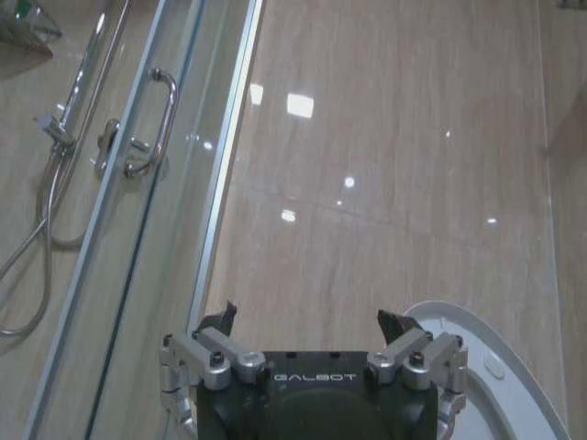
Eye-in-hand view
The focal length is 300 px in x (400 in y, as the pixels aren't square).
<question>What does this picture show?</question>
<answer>A robot gripper is in a bathroom with glossy beige tiles, a glass shower door with a metal handle, a shower hose on the left, and a curved white object at the lower right.</answer>
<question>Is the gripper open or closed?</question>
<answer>The gripper is open.</answer>
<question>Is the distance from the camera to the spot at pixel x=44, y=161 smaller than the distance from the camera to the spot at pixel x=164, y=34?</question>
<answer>no</answer>
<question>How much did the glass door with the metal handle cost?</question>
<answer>Can't tell from the photo.</answer>
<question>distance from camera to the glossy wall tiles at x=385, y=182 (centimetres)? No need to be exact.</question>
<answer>97 centimeters</answer>
